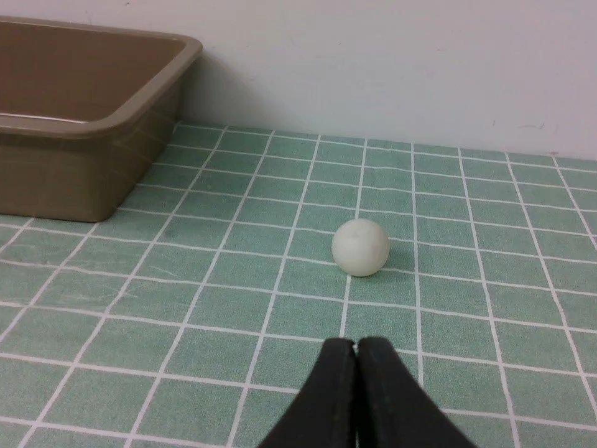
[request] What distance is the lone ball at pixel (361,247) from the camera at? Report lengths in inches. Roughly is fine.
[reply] 15 inches
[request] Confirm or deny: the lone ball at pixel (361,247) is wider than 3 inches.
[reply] No
